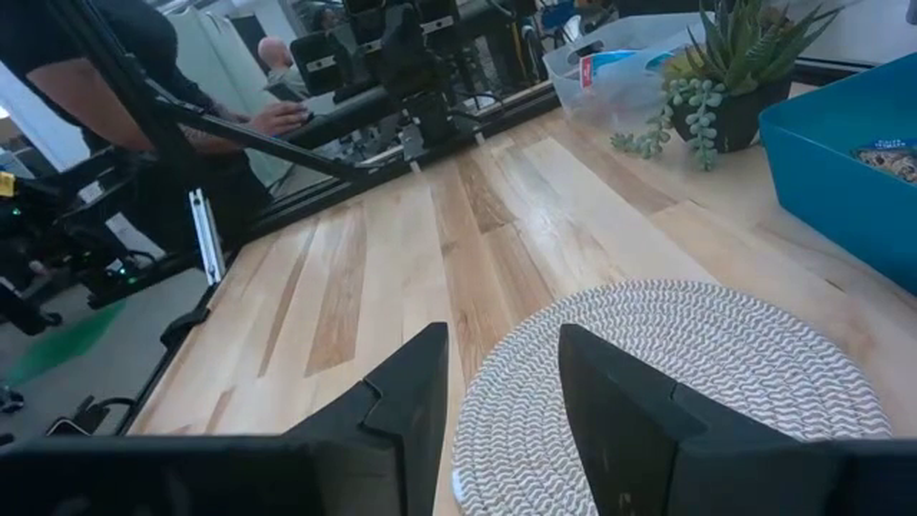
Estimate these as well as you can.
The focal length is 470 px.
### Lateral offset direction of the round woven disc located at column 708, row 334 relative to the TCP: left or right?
right

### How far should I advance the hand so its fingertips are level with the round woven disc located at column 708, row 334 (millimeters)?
125mm in the pointing direction.

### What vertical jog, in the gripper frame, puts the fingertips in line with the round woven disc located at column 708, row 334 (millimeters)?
Go 69mm down.

